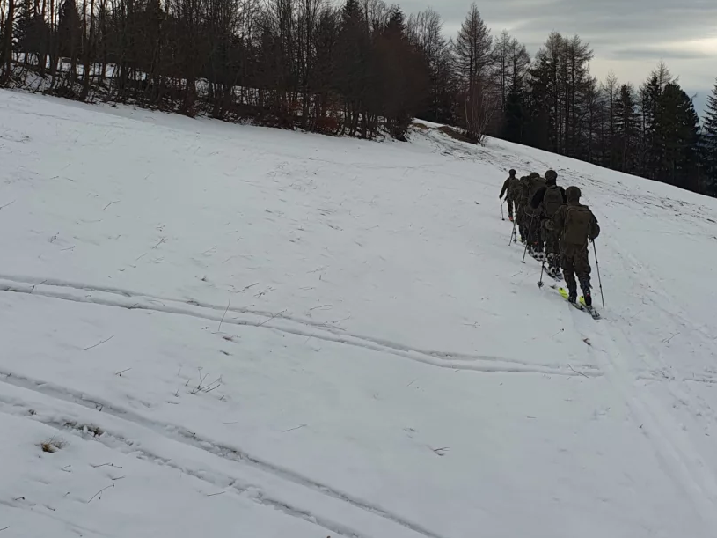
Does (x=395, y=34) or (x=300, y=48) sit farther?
(x=395, y=34)

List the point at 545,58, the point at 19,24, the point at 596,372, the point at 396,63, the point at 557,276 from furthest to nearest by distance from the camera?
the point at 545,58, the point at 396,63, the point at 19,24, the point at 557,276, the point at 596,372

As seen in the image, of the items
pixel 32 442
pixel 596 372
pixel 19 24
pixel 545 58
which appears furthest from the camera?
pixel 545 58

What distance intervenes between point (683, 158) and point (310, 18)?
39.6 metres

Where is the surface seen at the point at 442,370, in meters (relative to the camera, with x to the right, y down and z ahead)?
(1.09, 1.30, 7.66)

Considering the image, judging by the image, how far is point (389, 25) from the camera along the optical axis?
174 ft

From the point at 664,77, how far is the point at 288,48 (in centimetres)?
4568

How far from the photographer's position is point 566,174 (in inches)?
1276

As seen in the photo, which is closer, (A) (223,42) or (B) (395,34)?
(A) (223,42)

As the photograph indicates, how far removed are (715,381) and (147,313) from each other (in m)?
8.03

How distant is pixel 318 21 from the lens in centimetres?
3612

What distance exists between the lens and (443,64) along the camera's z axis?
204 ft

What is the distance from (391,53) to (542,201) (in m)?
28.3

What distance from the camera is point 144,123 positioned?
24.0m

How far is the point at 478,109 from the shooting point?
45.9 m

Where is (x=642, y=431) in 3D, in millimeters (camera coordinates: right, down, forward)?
(3379, 1917, 6915)

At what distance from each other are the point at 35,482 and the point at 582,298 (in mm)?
9577

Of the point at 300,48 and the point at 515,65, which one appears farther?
the point at 515,65

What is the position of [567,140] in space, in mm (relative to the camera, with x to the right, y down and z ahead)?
(22486, -13852, 61944)

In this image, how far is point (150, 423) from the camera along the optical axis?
5189mm

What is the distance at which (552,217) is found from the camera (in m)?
12.7

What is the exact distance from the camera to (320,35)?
35.4 metres

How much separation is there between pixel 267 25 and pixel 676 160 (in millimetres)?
41746
